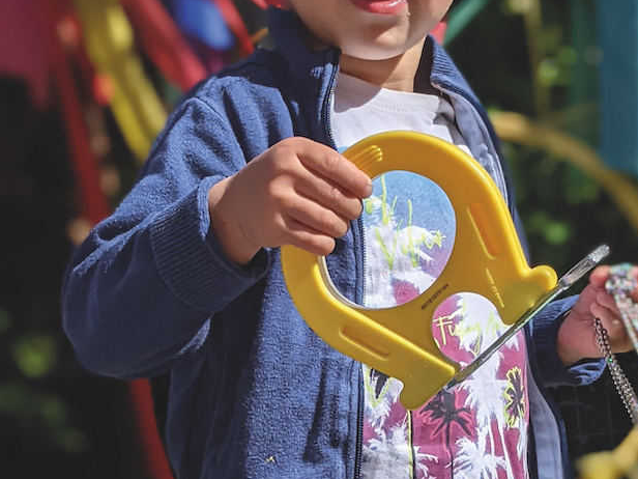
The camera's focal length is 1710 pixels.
**Looking at this photo, what's the depth of the white t-shirt at pixel (453, 448)?**
1.084 m.

**Can you estimate how wide the yellow plastic toy at pixel (462, 273) actually is?**
0.129 m.

**width of the ribbed jacket cuff at pixel (199, 254)?**
0.064 m.

**What width must the gripper clear to close on the jacket sleeve at pixel (157, 255)?**
0.096 m.

**Can you tell how far the metal rod at pixel (533, 312) is from the camera?**
0.963 m.

**How long is the metal rod at pixel (533, 312), as best you can tell?**
0.119 m.

